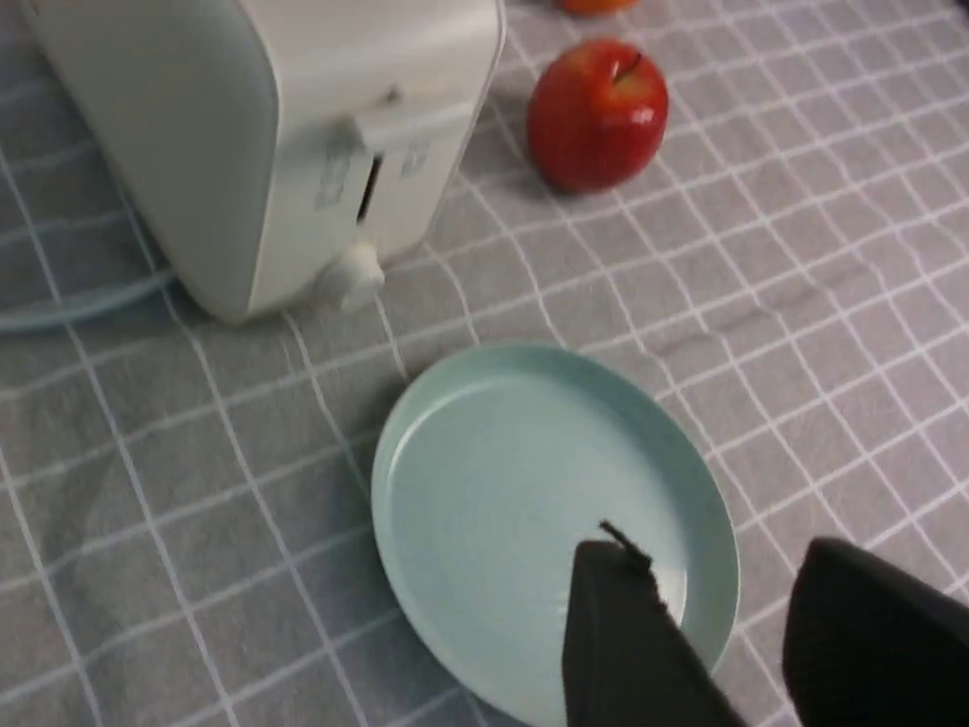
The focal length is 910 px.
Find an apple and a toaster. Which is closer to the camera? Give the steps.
Apple: at (597, 107), depth: about 50.0 cm
Toaster: at (279, 109), depth: about 31.4 cm
Compare the depths: 31.4 < 50.0
Closer to the camera: toaster
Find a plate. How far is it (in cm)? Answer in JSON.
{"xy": [530, 450], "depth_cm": 46.4}
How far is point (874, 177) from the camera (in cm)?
68.9
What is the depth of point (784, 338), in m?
0.58
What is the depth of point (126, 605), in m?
0.37
